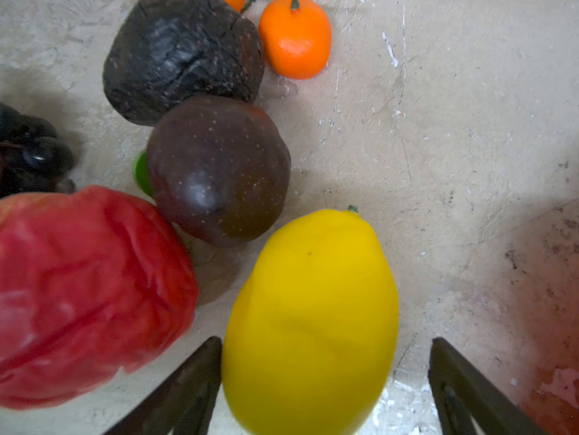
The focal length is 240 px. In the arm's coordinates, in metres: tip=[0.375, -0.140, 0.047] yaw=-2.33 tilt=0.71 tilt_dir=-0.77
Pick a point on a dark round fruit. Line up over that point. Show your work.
Dark round fruit: at (217, 169)
Going straight down, the gripper lands at: (323, 356)
Error right in the picture ≈ -0.039 m
Error up in the picture ≈ 0.063 m
Picture right, in the arm's axes = (cos(yaw), sin(yaw)) = (cos(-2.33), sin(-2.33)) = (-0.688, -0.725)
Picture up, in the arm's axes = (-sin(yaw), cos(yaw)) = (0.725, -0.688)
Move = error right * picture right + error up * picture up = -0.039 * (-0.688, -0.725) + 0.063 * (0.725, -0.688) = (0.073, -0.015) m
Goal = tip + move = (0.375, -0.140) + (0.073, -0.015) = (0.448, -0.155) m
Length of the move = sqrt(0.073^2 + (-0.015)^2) = 0.075 m
Lined up to begin with (within 0.02 m)? 0.075 >= 0.02, so no
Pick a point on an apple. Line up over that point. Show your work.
Apple: at (74, 294)
Going straight down, the gripper lands at: (323, 356)
Error right in the picture ≈ -0.076 m
Error up in the picture ≈ 0.023 m
Picture right, in the arm's axes = (cos(yaw), sin(yaw)) = (cos(-2.33), sin(-2.33)) = (-0.688, -0.725)
Picture up, in the arm's axes = (-sin(yaw), cos(yaw)) = (0.725, -0.688)
Move = error right * picture right + error up * picture up = -0.076 * (-0.688, -0.725) + 0.023 * (0.725, -0.688) = (0.069, 0.039) m
Goal = tip + move = (0.375, -0.140) + (0.069, 0.039) = (0.444, -0.101) m
Length of the move = sqrt(0.069^2 + 0.039^2) = 0.079 m
Lined up to begin with (within 0.02 m)? 0.079 >= 0.02, so no
